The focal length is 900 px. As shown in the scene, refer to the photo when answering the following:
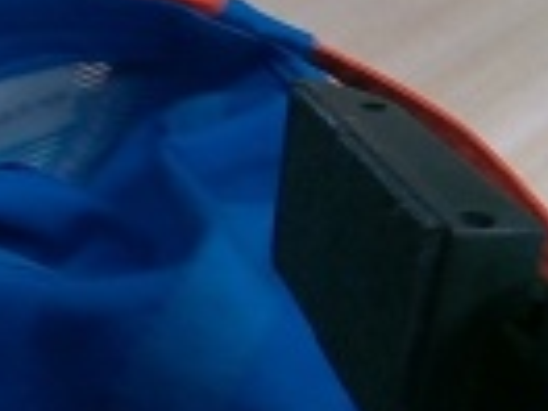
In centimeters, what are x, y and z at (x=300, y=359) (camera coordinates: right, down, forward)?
(0.3, 2.0, 12.3)

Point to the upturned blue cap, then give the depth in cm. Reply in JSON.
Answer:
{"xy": [72, 342], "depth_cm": 13.2}

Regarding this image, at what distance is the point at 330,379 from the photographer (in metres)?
0.12

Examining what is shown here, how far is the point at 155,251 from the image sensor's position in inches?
5.51

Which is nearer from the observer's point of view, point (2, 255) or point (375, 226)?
point (375, 226)

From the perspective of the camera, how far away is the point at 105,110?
0.636 ft

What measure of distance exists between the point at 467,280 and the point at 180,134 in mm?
82

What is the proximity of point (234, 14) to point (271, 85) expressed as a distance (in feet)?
0.05

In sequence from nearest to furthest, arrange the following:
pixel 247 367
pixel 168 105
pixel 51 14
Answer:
pixel 247 367 < pixel 51 14 < pixel 168 105

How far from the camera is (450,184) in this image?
9.0cm

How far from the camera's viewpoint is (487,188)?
91mm

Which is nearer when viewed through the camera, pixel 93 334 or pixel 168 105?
pixel 93 334

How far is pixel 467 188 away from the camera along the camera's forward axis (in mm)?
90

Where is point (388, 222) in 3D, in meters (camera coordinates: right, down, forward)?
(0.010, 0.001, 0.088)

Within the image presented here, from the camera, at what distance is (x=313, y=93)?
0.11m

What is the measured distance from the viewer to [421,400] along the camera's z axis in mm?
88
